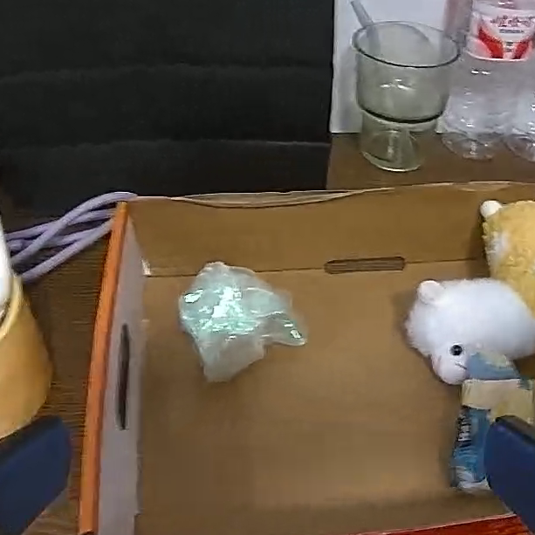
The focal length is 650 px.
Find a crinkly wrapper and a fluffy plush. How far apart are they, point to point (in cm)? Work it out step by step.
Crinkly wrapper: at (236, 315), depth ~ 36.6 cm
Fluffy plush: at (502, 302), depth ~ 37.8 cm
Offset across the image ~ 15.9 cm
Depth offset = 37.8 - 36.6 = 1.2 cm
Straight-line distance = sqrt(offset across the image**2 + depth offset**2) = sqrt(15.9**2 + 1.2**2) = 15.9 cm
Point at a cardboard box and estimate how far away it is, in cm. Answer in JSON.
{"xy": [109, 376], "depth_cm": 32.5}
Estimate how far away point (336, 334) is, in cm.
42.2
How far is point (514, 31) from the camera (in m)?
0.467
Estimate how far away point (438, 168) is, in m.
0.557
